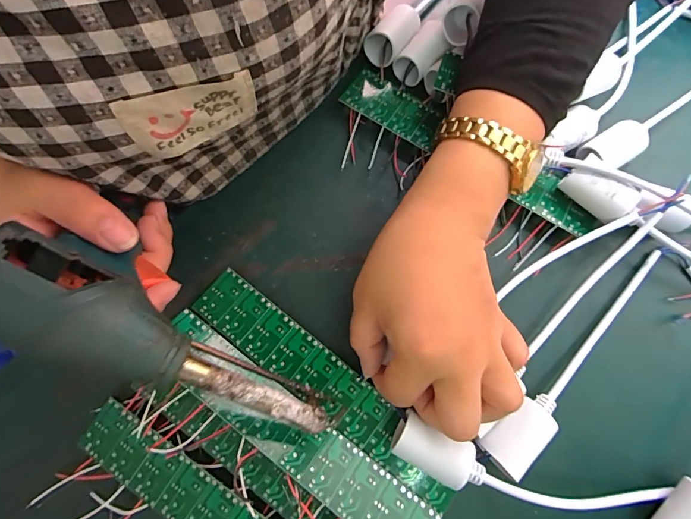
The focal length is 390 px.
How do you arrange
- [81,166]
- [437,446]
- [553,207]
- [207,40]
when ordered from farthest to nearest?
[553,207], [437,446], [81,166], [207,40]

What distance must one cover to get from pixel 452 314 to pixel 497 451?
101mm

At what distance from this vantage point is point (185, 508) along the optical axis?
9.13 inches

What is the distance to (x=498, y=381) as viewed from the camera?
0.665 feet

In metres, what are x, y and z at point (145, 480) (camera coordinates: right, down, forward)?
(-0.119, 0.132, 0.236)

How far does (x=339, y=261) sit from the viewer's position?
0.280m

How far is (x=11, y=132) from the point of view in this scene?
16.3 cm

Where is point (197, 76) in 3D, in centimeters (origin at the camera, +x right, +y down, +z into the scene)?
(-6.3, -7.8, 16.6)

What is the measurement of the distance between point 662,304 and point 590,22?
20.1cm

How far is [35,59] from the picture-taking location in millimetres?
146

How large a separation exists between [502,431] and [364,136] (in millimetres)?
222

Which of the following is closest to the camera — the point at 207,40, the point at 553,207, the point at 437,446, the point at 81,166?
the point at 207,40

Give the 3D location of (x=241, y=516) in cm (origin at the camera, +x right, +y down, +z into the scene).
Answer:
(-6.1, 14.9, 22.9)

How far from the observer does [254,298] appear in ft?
0.856

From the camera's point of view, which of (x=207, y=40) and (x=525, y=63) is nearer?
(x=207, y=40)

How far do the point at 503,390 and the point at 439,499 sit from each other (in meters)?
0.086

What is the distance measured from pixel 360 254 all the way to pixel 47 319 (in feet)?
0.600

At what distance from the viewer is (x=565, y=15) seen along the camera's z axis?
0.201 metres

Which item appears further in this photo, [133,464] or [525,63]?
[133,464]

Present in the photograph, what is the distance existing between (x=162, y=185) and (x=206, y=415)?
14.5 cm

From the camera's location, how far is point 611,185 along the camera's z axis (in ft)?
0.816

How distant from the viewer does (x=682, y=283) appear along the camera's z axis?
282 mm

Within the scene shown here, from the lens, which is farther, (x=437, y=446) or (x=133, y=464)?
(x=133, y=464)
